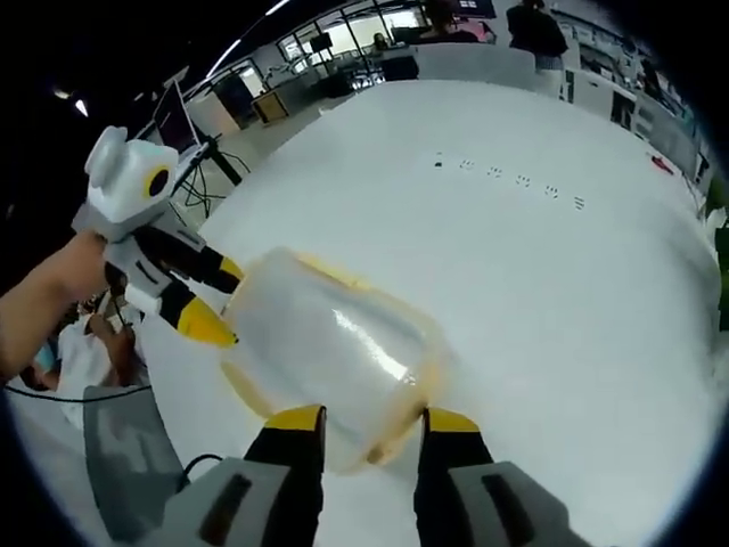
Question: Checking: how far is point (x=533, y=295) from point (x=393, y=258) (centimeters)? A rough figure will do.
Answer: 15 centimeters.

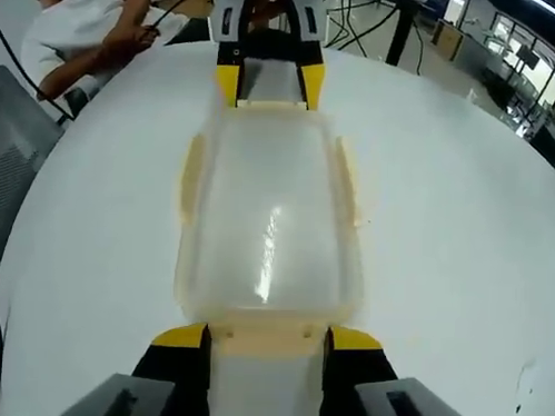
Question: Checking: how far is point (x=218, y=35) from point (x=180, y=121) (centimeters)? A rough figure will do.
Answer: 9 centimeters.

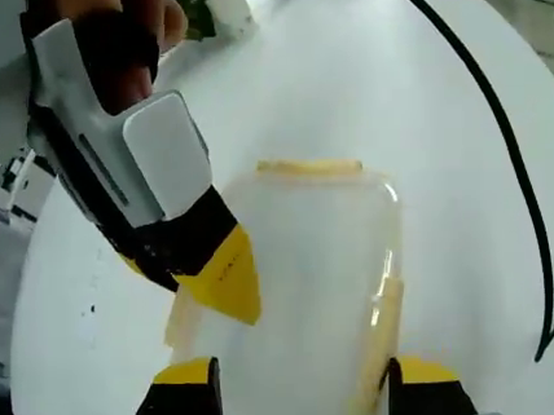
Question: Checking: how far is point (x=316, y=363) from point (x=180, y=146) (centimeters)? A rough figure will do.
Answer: 16 centimeters.

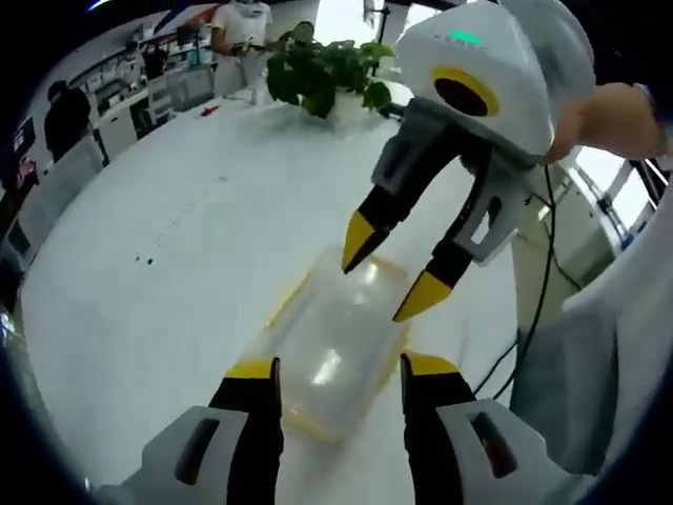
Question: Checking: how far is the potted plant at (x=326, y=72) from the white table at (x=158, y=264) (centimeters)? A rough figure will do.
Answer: 52 centimeters.

